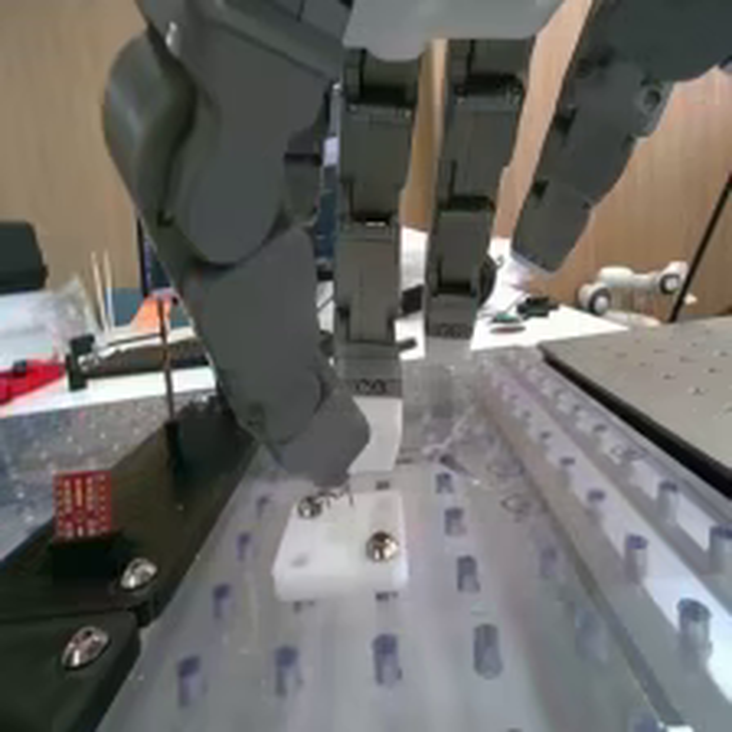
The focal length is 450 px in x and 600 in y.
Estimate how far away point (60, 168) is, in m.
2.620
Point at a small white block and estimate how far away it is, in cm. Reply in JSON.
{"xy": [325, 553], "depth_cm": 13.6}
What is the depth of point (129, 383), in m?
0.765
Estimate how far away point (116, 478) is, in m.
0.205
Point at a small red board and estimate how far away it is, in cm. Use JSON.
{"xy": [83, 498], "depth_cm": 15.1}
